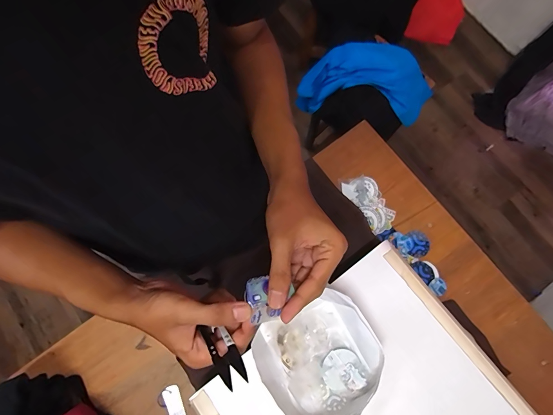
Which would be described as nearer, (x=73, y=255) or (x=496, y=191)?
(x=73, y=255)

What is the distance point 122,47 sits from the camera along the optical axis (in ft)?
1.317

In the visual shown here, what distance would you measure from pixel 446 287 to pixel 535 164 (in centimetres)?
139.8

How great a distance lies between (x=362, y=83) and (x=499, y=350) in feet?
2.389

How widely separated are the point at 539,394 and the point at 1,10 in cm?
106.6

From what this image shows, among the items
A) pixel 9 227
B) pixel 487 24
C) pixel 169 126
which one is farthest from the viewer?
pixel 487 24

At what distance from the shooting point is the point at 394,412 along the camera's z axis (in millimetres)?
469

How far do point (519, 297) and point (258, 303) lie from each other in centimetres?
62.8

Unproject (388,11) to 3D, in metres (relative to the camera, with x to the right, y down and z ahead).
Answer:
(0.480, -0.841, 1.340)

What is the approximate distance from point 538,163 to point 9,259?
81.80 inches

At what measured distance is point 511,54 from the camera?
170.5 cm

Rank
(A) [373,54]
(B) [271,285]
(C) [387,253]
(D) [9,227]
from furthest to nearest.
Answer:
(A) [373,54], (C) [387,253], (D) [9,227], (B) [271,285]

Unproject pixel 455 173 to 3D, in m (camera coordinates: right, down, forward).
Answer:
(0.895, -0.172, 1.567)

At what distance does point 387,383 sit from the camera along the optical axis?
1.560 feet

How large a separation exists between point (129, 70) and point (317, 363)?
1.598ft

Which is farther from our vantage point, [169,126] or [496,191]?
[496,191]

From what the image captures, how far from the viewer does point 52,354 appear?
64.5 centimetres

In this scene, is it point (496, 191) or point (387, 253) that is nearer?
point (387, 253)

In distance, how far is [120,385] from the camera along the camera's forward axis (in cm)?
61.7

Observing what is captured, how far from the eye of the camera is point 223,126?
1.424 ft

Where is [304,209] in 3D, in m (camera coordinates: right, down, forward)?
(0.028, 0.002, 0.318)

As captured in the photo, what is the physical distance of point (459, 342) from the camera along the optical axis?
0.485 meters

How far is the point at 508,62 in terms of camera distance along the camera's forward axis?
5.660 feet
